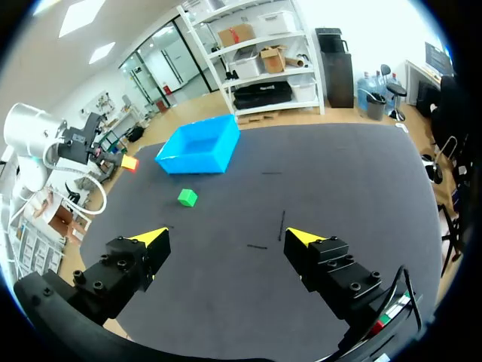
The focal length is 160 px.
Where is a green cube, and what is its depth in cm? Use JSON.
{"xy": [187, 198], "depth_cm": 35.7}
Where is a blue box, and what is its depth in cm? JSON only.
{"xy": [199, 147], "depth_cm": 53.1}
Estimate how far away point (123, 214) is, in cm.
46.2
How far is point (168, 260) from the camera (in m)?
0.29
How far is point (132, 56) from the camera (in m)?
2.88
